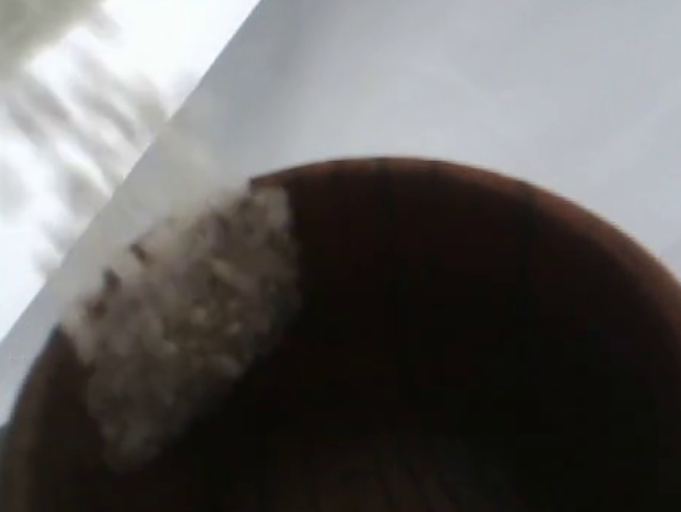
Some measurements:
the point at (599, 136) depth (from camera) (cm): 33.0
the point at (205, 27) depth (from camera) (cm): 30.3
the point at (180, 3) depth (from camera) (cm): 27.3
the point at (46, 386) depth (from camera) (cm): 7.9
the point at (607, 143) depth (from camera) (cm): 32.9
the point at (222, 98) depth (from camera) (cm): 38.7
